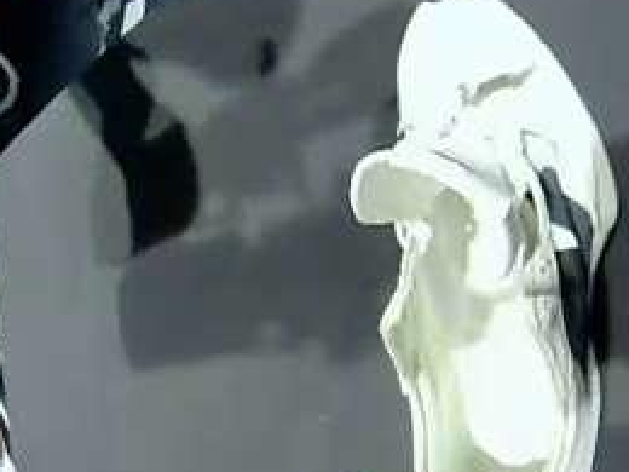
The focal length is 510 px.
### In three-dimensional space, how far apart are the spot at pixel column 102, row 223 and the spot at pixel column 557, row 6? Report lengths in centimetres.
about 50.8 centimetres

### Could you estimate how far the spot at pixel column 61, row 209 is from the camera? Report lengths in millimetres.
about 626 millimetres

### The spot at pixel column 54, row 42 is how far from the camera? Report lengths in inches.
about 90.6 inches

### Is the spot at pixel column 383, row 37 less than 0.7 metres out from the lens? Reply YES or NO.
YES

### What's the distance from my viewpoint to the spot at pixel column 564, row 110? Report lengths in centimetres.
about 22.8 centimetres

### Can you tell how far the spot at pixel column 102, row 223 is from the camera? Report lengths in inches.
about 21.9 inches

